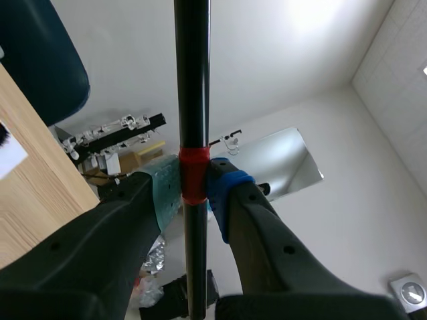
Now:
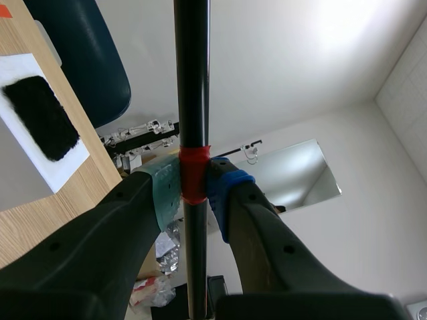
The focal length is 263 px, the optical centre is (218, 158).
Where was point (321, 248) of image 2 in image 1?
[307, 234]
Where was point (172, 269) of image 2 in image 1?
[158, 268]
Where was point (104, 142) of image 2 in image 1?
[76, 142]
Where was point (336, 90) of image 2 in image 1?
[313, 75]
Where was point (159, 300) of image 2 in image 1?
[146, 300]
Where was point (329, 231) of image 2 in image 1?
[314, 216]
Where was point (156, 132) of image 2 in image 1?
[131, 128]
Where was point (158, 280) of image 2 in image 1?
[144, 280]
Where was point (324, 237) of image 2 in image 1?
[309, 223]
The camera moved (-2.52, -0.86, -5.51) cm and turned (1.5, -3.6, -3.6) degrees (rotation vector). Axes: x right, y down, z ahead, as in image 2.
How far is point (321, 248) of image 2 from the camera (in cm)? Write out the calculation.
In image 1: (307, 234)
Lens distortion: small
Without the rotation = (307, 234) rotated by (-1.5, 3.6, 3.6) degrees = (321, 250)
Shift in y = 250 - 248 = 2 px, too small to triangulate
Depth ~ 236.1 cm
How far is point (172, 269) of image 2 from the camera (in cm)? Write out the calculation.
In image 1: (158, 268)
Lens distortion: small
Without the rotation = (158, 268) rotated by (-1.5, 3.6, 3.6) degrees = (168, 271)
Shift in x = 168 - 172 = -4 px, too small to triangulate
Depth ~ 210.5 cm
